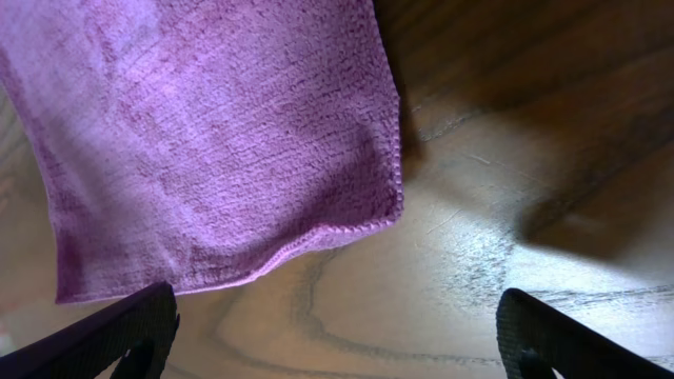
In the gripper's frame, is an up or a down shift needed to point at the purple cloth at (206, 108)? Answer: Up
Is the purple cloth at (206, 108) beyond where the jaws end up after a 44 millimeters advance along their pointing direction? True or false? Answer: True
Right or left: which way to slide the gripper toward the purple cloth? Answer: Left
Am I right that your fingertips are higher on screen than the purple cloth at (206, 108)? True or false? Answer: False
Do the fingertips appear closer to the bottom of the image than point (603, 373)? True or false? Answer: False
